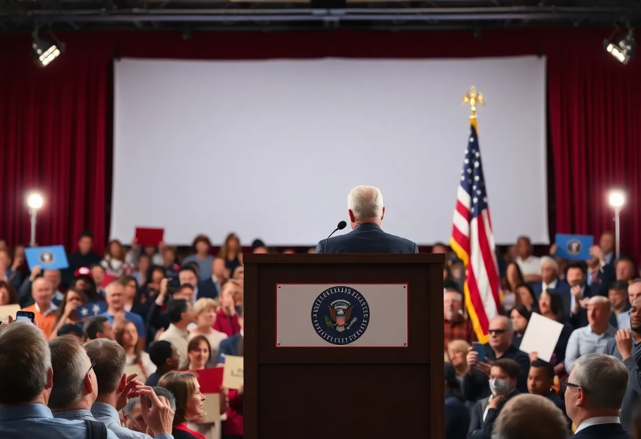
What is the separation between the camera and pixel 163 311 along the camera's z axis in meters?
7.87

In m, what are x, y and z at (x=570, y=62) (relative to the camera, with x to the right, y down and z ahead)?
(3.60, -2.26, 12.27)

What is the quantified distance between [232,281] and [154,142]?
5.46m

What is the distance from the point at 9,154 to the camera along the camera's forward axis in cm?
1255

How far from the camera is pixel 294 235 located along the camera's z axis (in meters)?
12.1

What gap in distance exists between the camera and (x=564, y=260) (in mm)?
10750

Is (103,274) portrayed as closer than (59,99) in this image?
Yes

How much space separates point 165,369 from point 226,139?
7.58 m

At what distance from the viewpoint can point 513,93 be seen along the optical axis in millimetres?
12070

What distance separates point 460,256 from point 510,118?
5.10 metres

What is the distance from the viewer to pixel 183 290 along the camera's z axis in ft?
24.5

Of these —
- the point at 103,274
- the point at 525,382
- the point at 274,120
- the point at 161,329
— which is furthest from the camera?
the point at 274,120

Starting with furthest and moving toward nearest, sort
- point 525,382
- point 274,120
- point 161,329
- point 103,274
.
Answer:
1. point 274,120
2. point 103,274
3. point 161,329
4. point 525,382

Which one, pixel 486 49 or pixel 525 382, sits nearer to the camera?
pixel 525 382

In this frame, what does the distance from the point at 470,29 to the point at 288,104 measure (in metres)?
2.91

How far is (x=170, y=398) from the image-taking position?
3473mm

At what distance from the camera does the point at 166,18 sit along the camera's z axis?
10945 millimetres

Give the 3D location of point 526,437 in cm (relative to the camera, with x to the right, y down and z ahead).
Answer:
(53, 56, 217)

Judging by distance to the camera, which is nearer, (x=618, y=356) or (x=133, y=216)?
(x=618, y=356)

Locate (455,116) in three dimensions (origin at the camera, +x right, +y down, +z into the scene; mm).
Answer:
(1910, -1462, 12062)

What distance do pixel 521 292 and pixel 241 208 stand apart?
5.57 m

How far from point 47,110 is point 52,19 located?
205 cm

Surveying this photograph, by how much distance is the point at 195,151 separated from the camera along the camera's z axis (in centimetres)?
1226
